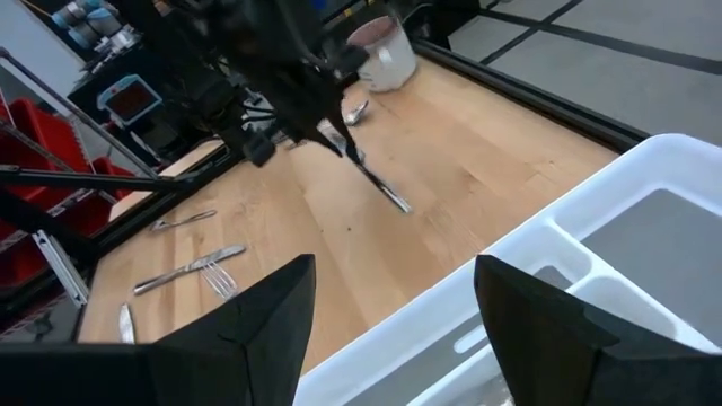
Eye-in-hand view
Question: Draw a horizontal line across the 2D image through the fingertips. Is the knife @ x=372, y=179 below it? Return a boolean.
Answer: False

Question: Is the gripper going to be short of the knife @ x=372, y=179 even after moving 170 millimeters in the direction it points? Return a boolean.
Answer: True

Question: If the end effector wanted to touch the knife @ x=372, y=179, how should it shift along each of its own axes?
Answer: 3 millimeters right / 84 millimeters down / 372 millimeters forward

